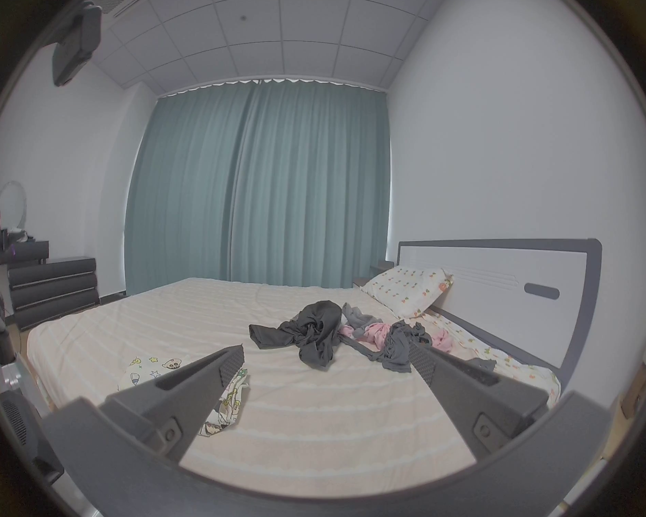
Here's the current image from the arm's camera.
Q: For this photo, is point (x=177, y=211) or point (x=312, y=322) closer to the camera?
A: point (x=312, y=322)
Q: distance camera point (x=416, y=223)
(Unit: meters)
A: 1.32 m
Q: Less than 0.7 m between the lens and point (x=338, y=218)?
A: no
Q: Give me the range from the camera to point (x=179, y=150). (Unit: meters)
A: 1.54 m
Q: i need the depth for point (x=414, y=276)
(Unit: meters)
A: 1.11 m
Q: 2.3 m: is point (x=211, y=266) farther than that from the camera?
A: no
